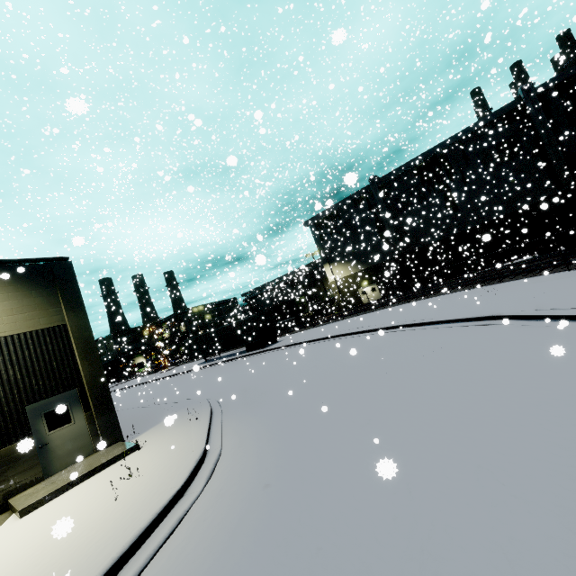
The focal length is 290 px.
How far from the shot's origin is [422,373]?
28.0 feet

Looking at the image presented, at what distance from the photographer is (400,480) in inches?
178

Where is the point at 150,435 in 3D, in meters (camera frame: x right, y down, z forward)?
(-5.39, 5.78, 11.32)

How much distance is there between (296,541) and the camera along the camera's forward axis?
4.03m

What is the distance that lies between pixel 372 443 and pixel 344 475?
1030 millimetres

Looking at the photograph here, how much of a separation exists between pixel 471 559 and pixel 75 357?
12976 mm

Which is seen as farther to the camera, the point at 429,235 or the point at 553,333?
the point at 429,235

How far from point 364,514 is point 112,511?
219 inches

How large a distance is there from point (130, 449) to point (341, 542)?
8.75 metres

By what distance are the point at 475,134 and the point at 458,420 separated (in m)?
38.6

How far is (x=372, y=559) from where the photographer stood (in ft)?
11.1

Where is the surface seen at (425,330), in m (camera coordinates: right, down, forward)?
(6.59, 2.05, 13.82)

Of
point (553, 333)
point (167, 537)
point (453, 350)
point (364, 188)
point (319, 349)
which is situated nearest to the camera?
point (167, 537)

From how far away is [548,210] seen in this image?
2030 cm

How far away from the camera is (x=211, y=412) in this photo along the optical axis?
38.7 ft

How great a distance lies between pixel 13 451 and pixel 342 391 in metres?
10.7

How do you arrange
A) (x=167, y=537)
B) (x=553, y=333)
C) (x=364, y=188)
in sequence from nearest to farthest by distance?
(x=167, y=537), (x=553, y=333), (x=364, y=188)

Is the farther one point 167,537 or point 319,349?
point 319,349

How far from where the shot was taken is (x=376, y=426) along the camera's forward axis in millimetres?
6438

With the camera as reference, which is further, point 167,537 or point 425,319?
point 425,319

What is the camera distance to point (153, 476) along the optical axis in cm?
729

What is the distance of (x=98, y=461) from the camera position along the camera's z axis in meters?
9.53

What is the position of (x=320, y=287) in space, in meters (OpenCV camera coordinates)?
(5.72, -0.08, 50.19)
